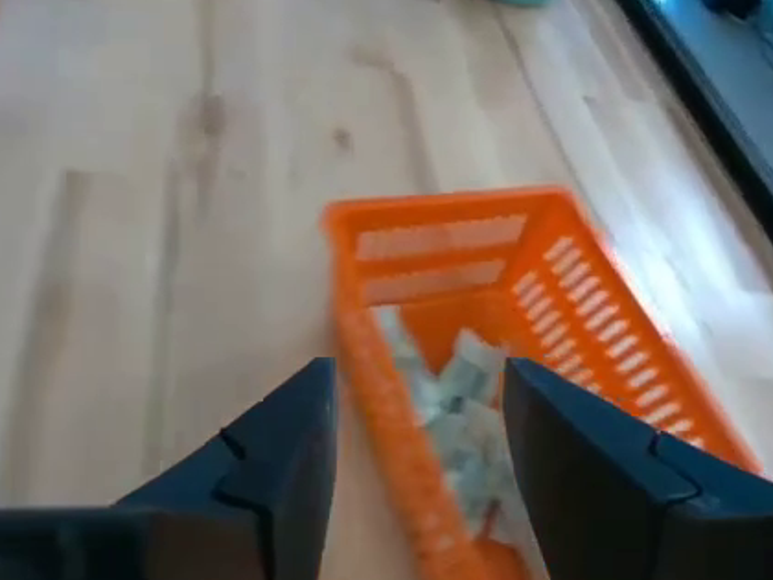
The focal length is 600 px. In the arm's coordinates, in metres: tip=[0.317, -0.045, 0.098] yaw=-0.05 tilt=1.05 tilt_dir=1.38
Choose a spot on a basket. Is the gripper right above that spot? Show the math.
Basket: pixel (529, 326)
Spot straight below the gripper: (324, 552)
Error right in the image ~ 0.084 m
Error up in the image ~ 0.099 m
Image right, in the arm's axes = (cos(yaw), sin(yaw)) = (cos(-0.05), sin(-0.05)) = (0.999, -0.050)
Image up, in the arm's axes = (-sin(yaw), cos(yaw)) = (0.050, 0.999)
Move = error right * image right + error up * image up = 0.084 * (0.999, -0.050) + 0.099 * (0.050, 0.999) = (0.089, 0.095) m
Target = tip + move = (0.317, -0.045) + (0.089, 0.095) = (0.406, 0.050) m
Distance to move = sqrt(0.089**2 + 0.095**2) = 0.130 m
Lined up (within 0.02 m)? 0.130 >= 0.02, so no
